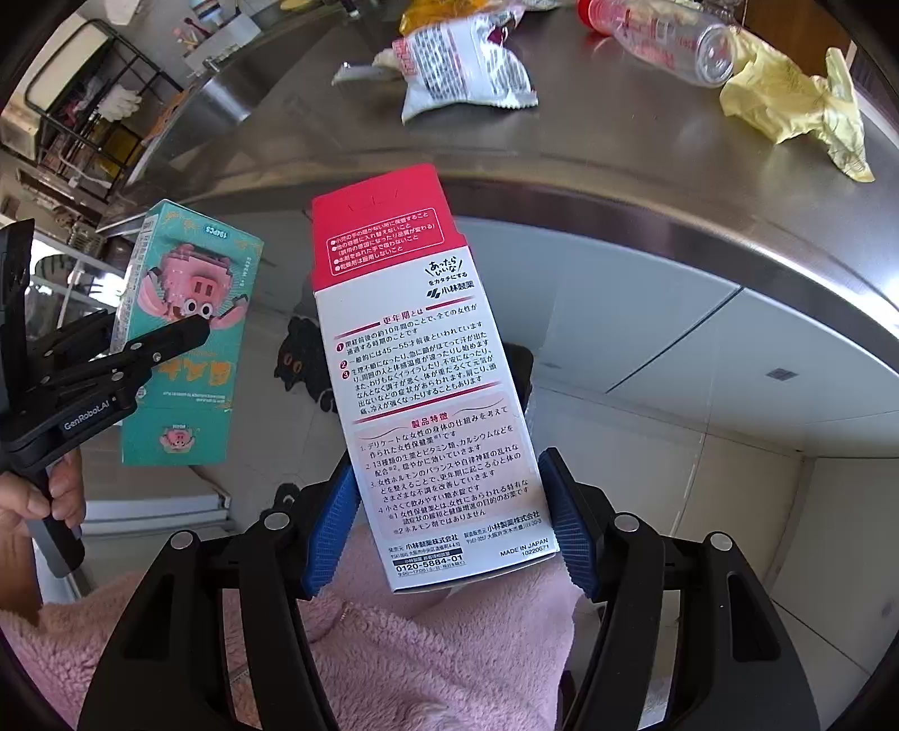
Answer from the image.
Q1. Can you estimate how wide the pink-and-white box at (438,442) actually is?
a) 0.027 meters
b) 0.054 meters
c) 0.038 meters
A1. b) 0.054 meters

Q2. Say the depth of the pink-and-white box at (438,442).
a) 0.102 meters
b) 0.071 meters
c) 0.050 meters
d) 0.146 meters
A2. a) 0.102 meters

